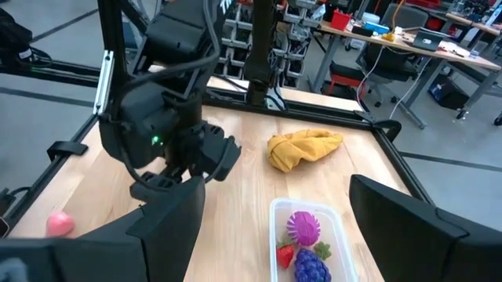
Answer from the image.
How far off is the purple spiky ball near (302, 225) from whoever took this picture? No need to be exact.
0.40 m, roughly.
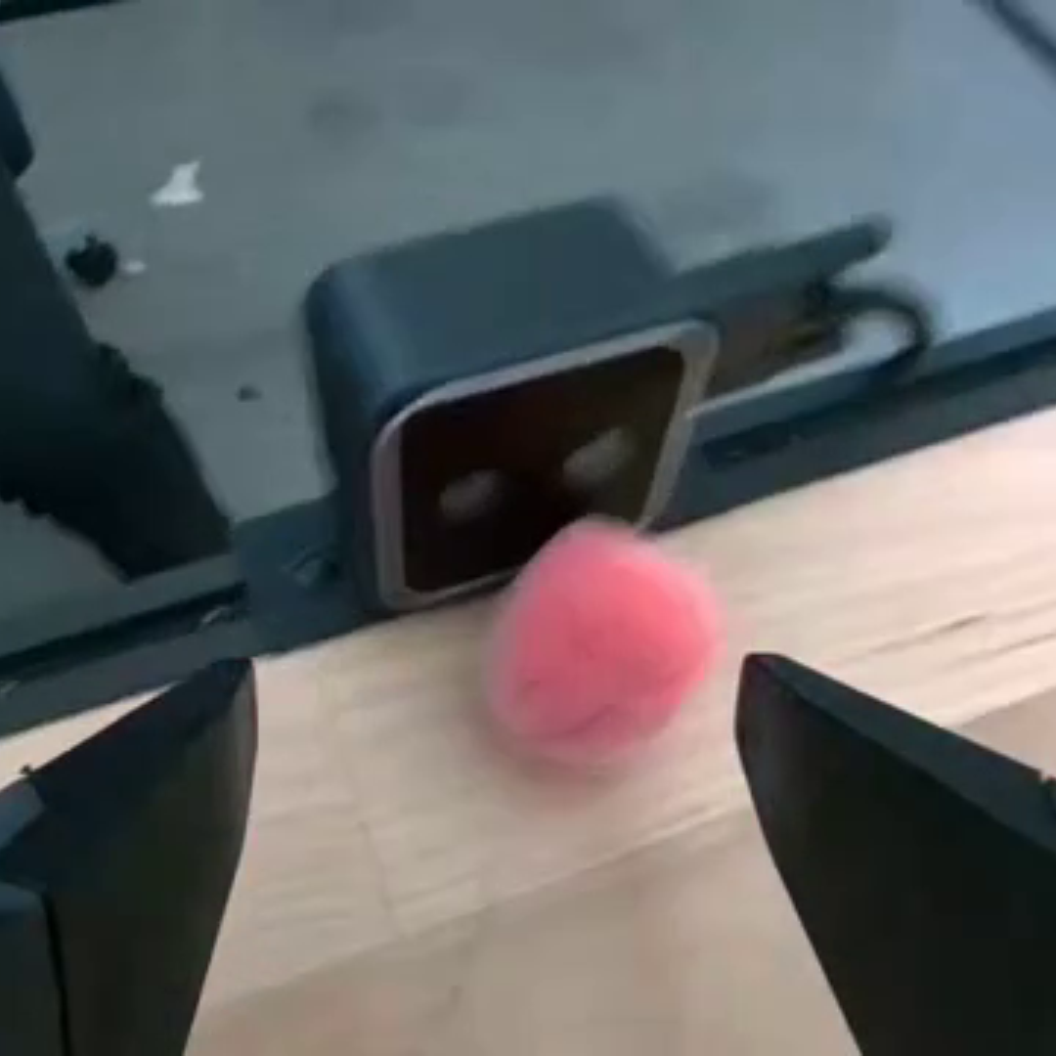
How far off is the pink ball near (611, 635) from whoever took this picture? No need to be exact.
0.12 m, roughly.
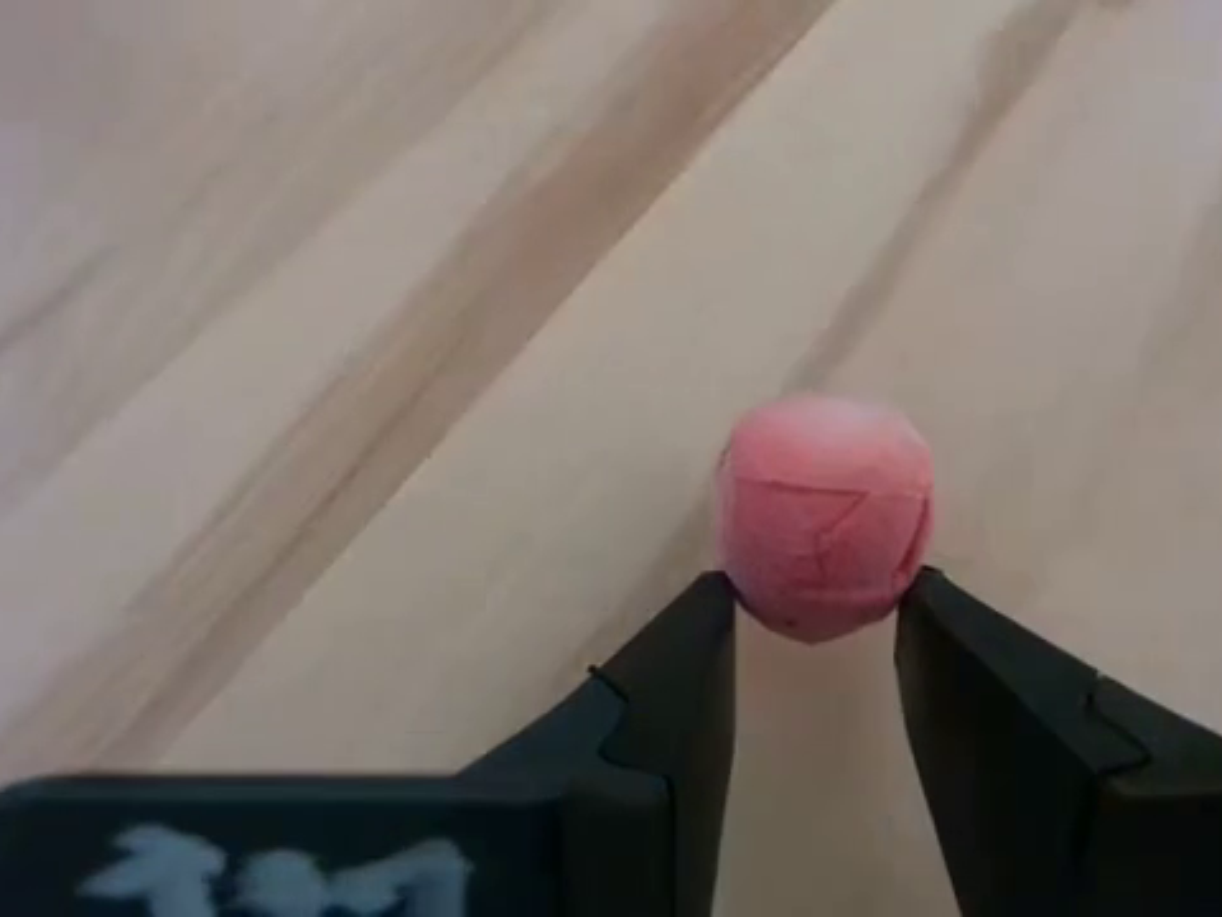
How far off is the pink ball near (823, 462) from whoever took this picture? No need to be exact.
0.09 m, roughly.
